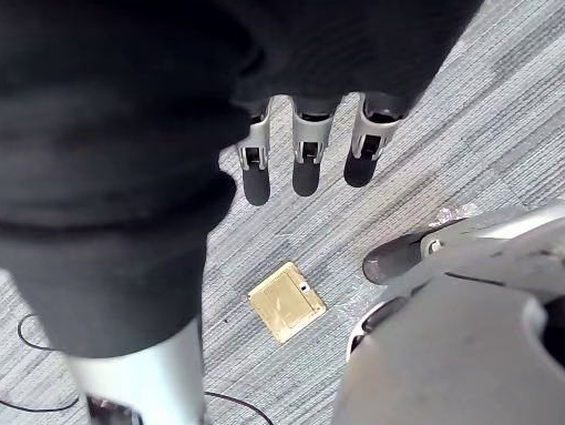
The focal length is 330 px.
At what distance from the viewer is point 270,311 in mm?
590

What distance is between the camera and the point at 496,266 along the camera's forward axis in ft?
0.426

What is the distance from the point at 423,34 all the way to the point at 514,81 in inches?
22.69

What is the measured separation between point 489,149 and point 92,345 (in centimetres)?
59.5

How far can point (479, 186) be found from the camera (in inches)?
20.45

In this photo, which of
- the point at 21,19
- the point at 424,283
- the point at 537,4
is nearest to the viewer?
the point at 21,19

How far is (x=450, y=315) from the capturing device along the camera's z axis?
10.4cm

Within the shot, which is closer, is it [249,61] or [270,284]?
[249,61]

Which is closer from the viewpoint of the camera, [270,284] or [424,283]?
[424,283]

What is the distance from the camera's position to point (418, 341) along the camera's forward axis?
99mm

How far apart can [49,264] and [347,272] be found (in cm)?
54.5

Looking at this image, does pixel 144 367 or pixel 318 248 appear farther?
pixel 318 248

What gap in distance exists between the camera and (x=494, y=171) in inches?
20.28

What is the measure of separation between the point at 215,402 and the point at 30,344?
434 millimetres

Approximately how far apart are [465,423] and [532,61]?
0.627m

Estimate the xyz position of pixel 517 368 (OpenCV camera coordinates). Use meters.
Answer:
(0.049, 0.033, 0.068)

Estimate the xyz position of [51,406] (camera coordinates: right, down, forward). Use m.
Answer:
(-0.492, 0.414, 0.712)

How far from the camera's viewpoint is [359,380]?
0.104 meters

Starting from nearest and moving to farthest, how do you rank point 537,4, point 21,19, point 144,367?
point 21,19
point 144,367
point 537,4

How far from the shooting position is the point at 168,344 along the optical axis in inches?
2.41

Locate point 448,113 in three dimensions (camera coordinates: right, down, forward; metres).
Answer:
(0.264, -0.157, 0.531)

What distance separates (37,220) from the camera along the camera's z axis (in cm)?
4.7

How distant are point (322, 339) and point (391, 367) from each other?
513mm
